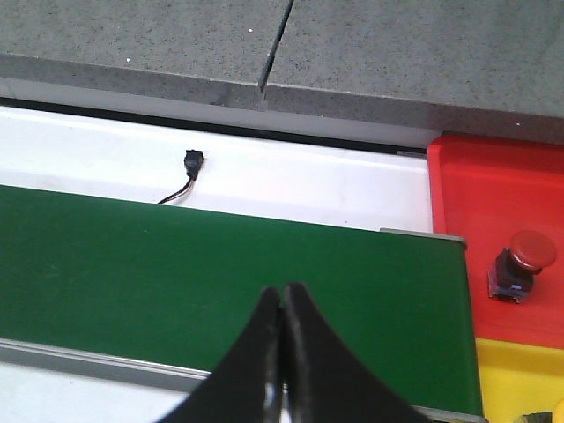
Prompt: How far is the yellow tray at pixel (522, 376) in front of your fingers, counting only the direction they point?
Response: 0.196 m

Prompt: How far should the end effector advance along its axis to be level with the red button at pixel (533, 251)?
Response: 0.231 m

Prompt: In the wrist camera image, what side-to-side and up-down translation aligns the tool tip with the yellow tray at pixel (522, 376)?
Response: 0.206 m right, 0.201 m down

Prompt: Does the end effector need a leftward or rightward shift to align with the red button at pixel (533, 251)?
Response: Right

